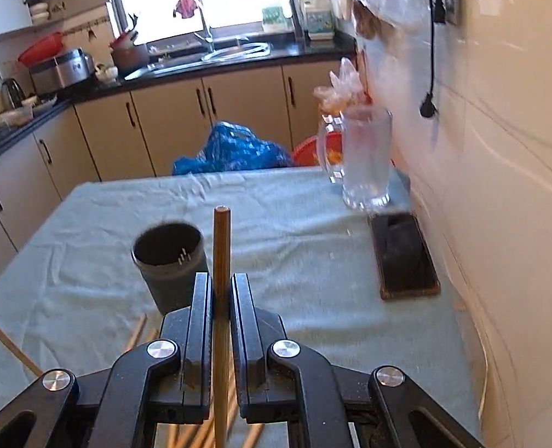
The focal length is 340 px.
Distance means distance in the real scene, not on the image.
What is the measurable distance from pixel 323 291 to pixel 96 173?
5.571 ft

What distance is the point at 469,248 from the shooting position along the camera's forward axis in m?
0.555

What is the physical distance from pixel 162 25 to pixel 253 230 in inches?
73.79

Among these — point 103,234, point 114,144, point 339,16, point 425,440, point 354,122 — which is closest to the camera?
point 425,440

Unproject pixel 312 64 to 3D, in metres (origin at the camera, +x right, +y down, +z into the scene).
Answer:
(0.181, -0.686, 1.351)

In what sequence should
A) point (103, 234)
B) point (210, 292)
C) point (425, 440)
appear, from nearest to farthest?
point (425, 440), point (210, 292), point (103, 234)

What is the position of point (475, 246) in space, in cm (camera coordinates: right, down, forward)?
(36.3, 4.8, 52.9)

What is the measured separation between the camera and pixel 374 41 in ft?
3.237

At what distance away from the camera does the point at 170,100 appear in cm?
144.9

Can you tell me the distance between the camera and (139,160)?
1.647 m

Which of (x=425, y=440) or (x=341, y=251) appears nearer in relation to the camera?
(x=425, y=440)

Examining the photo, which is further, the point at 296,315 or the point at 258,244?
the point at 258,244

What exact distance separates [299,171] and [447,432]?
2.033 feet

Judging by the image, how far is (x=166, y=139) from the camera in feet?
5.153

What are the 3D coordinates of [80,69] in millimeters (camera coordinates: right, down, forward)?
(-995, -806, 1394)

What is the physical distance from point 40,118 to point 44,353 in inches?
51.92

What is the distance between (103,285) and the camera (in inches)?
17.26

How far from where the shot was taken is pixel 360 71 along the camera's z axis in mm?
1226

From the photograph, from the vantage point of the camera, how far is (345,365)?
32.7cm

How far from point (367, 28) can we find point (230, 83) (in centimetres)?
71.2

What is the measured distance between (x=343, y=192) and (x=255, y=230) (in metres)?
0.166

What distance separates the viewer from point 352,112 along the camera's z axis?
0.498 meters

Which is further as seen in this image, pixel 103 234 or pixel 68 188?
pixel 68 188
